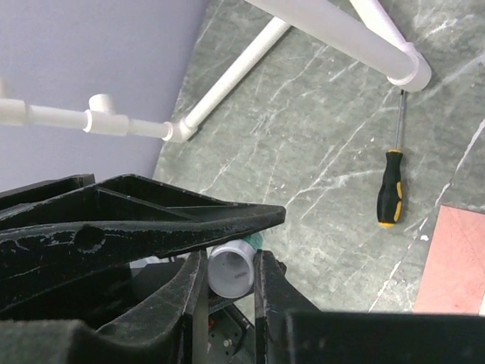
I need to move sideways to line up with the screwdriver at (391, 188), and the move is 157 millimeters right.
The distance from the fingertips to the white pipe at (338, 35) is 220 millimeters.
From the look of it, the screwdriver at (391, 188) is 414 millimeters from the camera.
